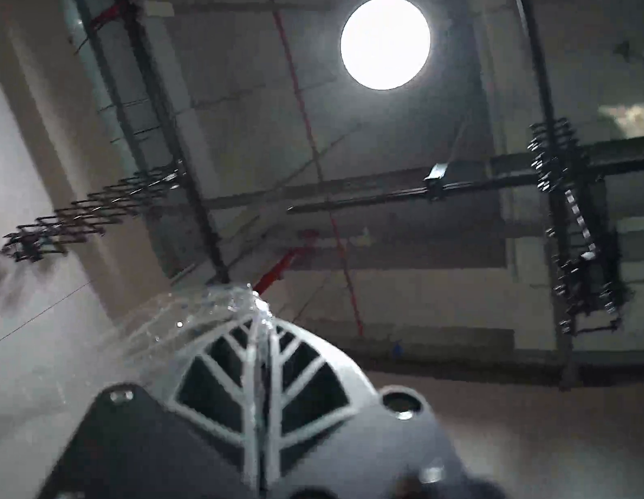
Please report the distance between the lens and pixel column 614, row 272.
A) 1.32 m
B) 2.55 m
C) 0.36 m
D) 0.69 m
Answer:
D) 0.69 m
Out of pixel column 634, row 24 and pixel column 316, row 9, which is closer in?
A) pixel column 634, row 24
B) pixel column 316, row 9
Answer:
A) pixel column 634, row 24
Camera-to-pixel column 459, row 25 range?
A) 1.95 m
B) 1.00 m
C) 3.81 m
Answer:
A) 1.95 m
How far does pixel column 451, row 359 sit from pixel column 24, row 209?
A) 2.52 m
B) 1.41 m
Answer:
A) 2.52 m
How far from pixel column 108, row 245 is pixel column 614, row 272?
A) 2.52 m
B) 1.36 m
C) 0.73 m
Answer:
A) 2.52 m
